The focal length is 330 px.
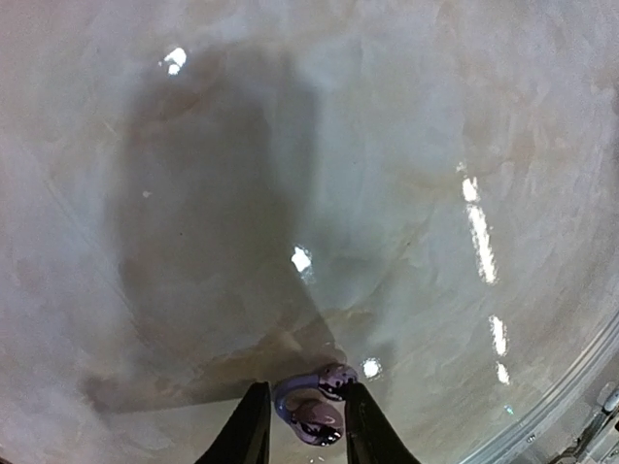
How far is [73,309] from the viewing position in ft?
0.234

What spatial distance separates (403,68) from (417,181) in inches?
1.22

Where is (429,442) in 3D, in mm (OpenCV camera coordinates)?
(68, 120, 154)

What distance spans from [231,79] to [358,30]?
0.106 ft

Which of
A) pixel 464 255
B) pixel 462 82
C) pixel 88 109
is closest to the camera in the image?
pixel 88 109

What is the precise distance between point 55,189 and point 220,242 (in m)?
0.043

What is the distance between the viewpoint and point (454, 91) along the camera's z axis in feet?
0.266

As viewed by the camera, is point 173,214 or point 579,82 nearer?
point 173,214

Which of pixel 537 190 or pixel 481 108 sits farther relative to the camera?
pixel 537 190

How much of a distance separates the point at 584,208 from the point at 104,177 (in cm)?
19.0

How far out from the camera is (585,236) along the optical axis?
0.434 feet

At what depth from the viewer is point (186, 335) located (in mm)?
84

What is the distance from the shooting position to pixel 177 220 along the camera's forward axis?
73 mm

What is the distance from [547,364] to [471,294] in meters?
0.136

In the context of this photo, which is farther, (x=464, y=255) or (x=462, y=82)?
(x=464, y=255)

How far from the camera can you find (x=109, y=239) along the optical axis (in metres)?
0.069

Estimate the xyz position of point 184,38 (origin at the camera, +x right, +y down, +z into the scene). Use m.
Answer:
(-0.026, -0.041, 0.058)

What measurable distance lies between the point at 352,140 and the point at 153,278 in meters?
0.060

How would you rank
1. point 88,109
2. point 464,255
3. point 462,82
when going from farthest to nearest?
point 464,255 → point 462,82 → point 88,109

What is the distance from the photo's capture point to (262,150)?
0.073 m

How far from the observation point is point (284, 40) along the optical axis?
0.065 m

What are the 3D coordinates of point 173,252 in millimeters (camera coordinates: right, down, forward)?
(-33, 5, 75)

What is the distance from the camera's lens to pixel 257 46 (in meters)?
0.064
